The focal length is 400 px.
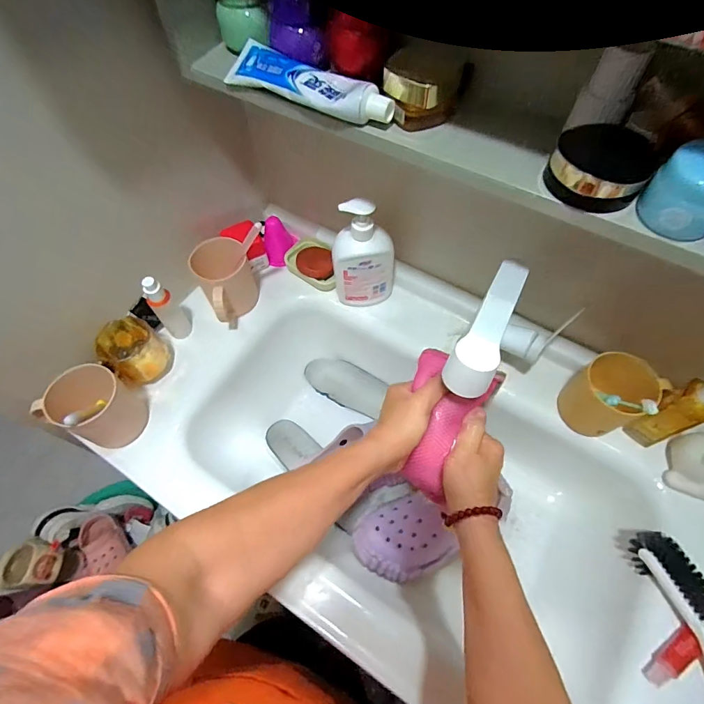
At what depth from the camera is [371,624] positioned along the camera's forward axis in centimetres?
46.1

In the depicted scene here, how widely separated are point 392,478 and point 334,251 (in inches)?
14.30

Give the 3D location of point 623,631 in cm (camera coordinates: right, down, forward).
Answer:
(31.8, 32.8, 47.1)

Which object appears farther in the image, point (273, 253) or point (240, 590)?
point (273, 253)

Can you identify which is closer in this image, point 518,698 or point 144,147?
point 518,698

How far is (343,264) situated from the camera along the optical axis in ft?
1.983

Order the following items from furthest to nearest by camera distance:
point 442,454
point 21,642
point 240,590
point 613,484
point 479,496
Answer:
point 613,484
point 442,454
point 479,496
point 240,590
point 21,642

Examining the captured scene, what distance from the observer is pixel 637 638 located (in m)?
0.460

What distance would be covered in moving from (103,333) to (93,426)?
13.9cm

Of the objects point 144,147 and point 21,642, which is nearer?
point 21,642

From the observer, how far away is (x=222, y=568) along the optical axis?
0.941ft

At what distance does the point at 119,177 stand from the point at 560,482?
2.539ft

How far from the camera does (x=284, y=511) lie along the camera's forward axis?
0.332m

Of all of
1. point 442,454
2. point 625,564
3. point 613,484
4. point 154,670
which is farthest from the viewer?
point 613,484

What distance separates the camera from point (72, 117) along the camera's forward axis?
0.453 meters

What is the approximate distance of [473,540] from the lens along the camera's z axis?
1.250 feet

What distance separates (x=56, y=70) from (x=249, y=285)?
347 millimetres

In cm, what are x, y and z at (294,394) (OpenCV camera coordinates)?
(-10.7, 8.0, 75.0)

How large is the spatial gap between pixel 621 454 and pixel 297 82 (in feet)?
2.041

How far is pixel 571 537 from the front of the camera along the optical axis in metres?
0.574

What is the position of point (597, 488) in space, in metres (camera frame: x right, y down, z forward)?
(0.353, 0.196, 0.577)

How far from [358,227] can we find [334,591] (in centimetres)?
45.9

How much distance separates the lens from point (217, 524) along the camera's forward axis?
30.1 cm
